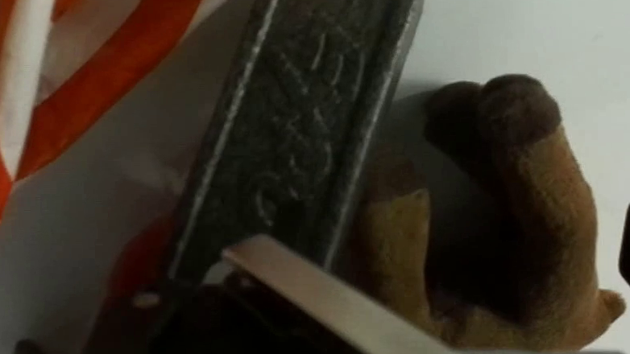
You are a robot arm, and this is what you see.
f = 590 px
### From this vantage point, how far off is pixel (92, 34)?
210 mm or so.

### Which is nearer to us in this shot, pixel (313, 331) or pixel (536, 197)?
It looks like pixel (313, 331) is nearer.

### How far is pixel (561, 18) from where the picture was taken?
Maybe 217 mm.

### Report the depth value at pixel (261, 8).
It's 189 mm away.

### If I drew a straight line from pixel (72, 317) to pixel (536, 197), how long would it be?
Roughly 220 mm in a straight line.

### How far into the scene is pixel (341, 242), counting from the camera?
Depth: 191 mm.

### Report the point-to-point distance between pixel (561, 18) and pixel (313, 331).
About 177 mm, straight-line.

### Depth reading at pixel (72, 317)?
Estimated at 293 mm.

